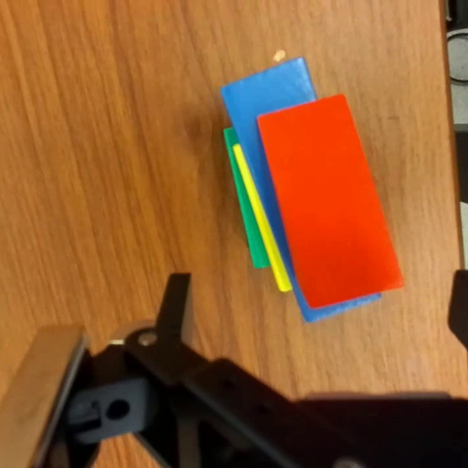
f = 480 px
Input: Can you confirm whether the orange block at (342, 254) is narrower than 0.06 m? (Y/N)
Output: Y.
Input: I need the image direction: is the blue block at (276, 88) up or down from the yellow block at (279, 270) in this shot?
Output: Up.
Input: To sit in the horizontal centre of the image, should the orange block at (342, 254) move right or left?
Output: Left.
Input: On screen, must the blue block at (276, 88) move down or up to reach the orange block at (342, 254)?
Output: Down.
